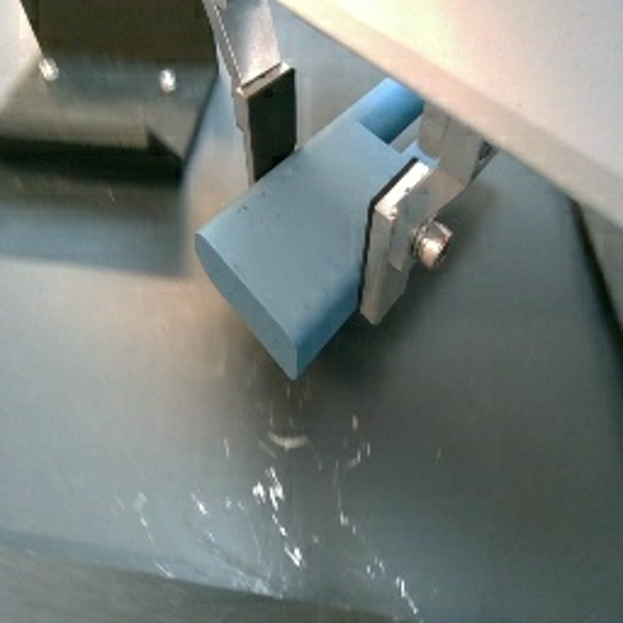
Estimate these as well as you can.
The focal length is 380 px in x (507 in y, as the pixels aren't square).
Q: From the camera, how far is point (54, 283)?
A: about 17.4 centimetres
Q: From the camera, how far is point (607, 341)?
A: about 16.1 centimetres
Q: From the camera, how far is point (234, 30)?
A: about 13.1 centimetres
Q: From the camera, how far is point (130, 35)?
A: about 23.6 centimetres
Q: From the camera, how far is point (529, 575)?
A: about 12.1 centimetres
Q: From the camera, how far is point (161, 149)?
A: about 17.6 centimetres
